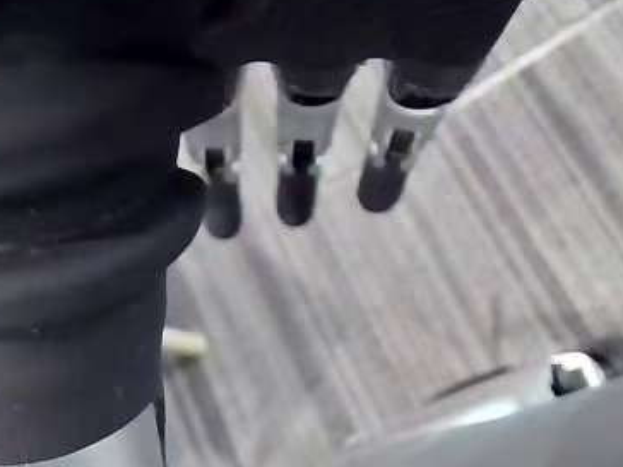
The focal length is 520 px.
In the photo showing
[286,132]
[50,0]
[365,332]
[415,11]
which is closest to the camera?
[50,0]

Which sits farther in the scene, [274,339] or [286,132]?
[274,339]

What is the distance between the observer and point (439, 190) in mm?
514

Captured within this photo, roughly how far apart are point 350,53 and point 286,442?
49.8 centimetres

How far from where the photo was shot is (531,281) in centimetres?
46.2

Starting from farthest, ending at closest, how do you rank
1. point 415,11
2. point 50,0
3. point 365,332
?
point 365,332
point 415,11
point 50,0

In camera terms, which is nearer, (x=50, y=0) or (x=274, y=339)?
(x=50, y=0)

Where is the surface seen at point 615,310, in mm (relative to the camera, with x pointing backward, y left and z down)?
(-433, -250, 65)

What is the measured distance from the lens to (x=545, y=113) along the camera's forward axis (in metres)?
0.493

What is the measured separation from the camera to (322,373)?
51.6 cm

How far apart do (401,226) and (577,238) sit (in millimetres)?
154

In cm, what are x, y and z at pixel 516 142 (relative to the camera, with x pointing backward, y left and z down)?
(-49.6, -18.7, -8.1)

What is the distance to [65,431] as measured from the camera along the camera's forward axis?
0.189ft

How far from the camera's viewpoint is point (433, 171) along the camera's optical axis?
0.520 meters

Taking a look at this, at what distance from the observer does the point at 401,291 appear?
19.83 inches

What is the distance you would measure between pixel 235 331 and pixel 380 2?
1.715 feet

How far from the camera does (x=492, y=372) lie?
0.455 m

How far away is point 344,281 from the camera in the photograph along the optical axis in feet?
1.737

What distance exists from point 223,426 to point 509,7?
0.541 m

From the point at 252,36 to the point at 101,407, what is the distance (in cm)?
4.9

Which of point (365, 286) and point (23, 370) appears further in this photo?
point (365, 286)

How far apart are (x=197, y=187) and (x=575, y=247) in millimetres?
461

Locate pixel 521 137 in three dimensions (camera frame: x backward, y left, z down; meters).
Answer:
(-0.496, -0.191, -0.086)
